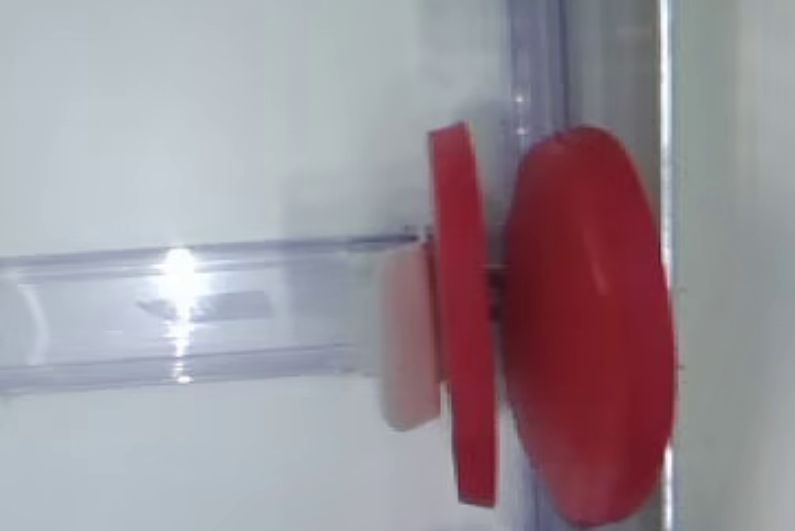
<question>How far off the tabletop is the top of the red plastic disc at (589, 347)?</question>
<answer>approximately 79 mm</answer>
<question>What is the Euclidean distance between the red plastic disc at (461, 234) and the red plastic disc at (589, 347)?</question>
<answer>approximately 33 mm</answer>
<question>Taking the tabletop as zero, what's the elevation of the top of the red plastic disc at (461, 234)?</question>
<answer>approximately 80 mm</answer>
